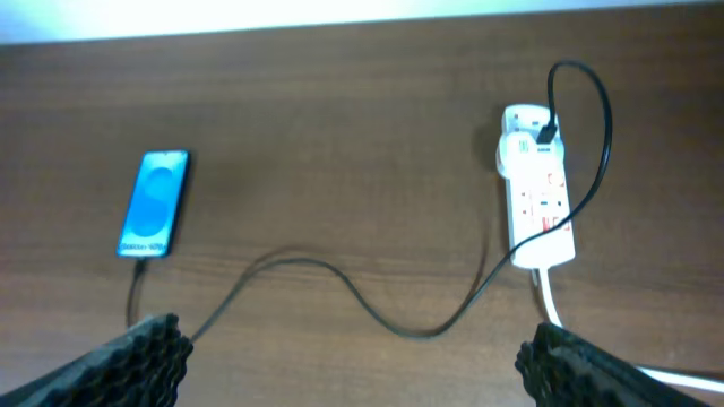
Q1. Can you estimate how long the phone is?
a: 15.8 cm
b: 66.6 cm
c: 136.9 cm
d: 32.4 cm
A1. a: 15.8 cm

Q2. How far off is the phone from whoever took this picture?
a: 49.2 cm
b: 92.4 cm
c: 325.6 cm
d: 173.4 cm
A2. a: 49.2 cm

Q3. What distance is the white adapter from the camera at?
a: 25.0 cm
b: 68.2 cm
c: 41.3 cm
A3. c: 41.3 cm

Q4. Say how far the phone @ (147, 233) is from the white adapter @ (528, 159).
a: 165.6 cm
b: 26.8 cm
c: 90.2 cm
d: 49.1 cm
A4. d: 49.1 cm

